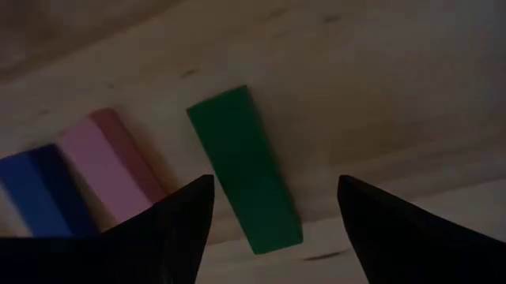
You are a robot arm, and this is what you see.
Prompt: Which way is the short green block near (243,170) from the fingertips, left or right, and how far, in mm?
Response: For the short green block near (243,170): 15 millimetres left.

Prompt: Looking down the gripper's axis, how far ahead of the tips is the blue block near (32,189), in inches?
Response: About 0.6 inches, forward only.

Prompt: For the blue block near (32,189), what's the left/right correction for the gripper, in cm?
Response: Roughly 12.3 centimetres left for the blue block near (32,189).

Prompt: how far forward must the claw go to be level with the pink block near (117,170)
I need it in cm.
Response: Around 1.6 centimetres to go.

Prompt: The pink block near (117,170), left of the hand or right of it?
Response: It's left for the pink block near (117,170).

